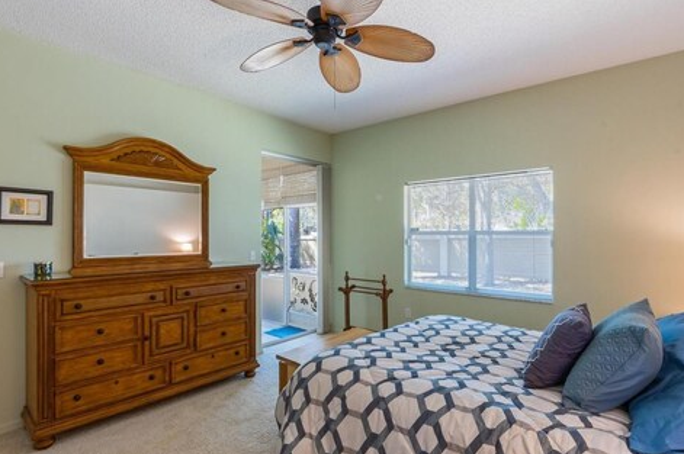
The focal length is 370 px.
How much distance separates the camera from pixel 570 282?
3.16m

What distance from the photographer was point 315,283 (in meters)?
5.26

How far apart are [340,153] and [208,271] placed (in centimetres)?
254

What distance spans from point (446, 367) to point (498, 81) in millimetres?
2697

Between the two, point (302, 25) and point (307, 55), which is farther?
point (307, 55)

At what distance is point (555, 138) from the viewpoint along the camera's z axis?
10.7ft

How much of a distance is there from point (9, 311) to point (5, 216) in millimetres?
652

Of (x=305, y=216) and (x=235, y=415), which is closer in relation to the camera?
(x=235, y=415)

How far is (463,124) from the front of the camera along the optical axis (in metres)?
3.86

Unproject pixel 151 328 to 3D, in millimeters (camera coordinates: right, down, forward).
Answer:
(-1439, 779, 2863)

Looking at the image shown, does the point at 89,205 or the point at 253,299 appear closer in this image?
the point at 89,205

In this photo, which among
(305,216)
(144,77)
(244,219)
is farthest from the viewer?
(305,216)

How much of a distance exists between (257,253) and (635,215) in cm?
359

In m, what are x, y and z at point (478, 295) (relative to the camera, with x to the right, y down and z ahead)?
(1.43, 0.72, 3.73)

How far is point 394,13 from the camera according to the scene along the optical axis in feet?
7.65

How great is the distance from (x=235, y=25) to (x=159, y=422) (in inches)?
111

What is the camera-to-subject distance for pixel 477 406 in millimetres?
1384

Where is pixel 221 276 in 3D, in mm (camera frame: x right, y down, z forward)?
(-1055, 443, 3304)

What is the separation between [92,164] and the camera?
2999 mm

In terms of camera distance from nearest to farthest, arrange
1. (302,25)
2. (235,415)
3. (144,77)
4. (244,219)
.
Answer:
(302,25) < (235,415) < (144,77) < (244,219)

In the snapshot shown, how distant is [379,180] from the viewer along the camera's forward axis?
4569 millimetres

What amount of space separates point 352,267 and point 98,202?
2823mm

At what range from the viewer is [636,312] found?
160 centimetres
